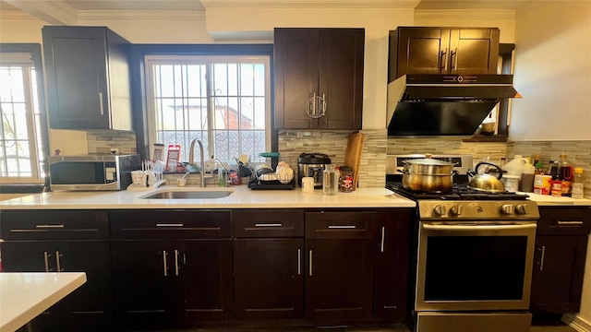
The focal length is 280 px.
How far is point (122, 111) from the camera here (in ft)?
7.47

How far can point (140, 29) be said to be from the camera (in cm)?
240

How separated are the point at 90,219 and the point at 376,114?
219 cm

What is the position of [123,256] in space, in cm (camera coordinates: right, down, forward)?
(-111, 59, 178)

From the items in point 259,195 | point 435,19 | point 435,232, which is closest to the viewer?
point 435,232

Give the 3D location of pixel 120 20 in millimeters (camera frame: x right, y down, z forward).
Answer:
(-1508, -1253, 2383)

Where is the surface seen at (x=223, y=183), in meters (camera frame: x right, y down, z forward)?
(-0.63, 0.16, 2.42)

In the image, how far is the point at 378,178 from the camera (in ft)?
7.80

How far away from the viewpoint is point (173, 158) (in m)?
2.53

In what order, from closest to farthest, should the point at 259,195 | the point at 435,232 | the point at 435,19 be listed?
the point at 435,232 → the point at 259,195 → the point at 435,19

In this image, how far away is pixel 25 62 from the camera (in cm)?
242

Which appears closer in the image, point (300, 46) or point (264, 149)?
point (300, 46)

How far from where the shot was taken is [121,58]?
2260 millimetres

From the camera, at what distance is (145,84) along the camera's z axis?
8.21 feet

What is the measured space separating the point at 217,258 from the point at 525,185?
7.79 feet

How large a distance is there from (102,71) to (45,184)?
3.33 feet

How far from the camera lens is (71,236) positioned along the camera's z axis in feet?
5.79

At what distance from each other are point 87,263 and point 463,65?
2954mm

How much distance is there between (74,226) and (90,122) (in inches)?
31.7

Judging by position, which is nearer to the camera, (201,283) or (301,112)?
(201,283)

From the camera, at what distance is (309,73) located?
6.93 feet

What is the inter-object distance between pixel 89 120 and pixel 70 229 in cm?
83

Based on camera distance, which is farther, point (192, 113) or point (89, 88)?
point (192, 113)
